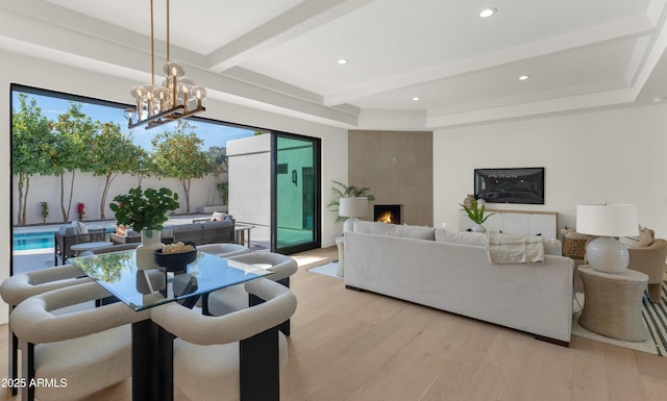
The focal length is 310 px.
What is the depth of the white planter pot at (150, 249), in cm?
203.1
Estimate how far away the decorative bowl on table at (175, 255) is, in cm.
191.8
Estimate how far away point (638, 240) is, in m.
3.346
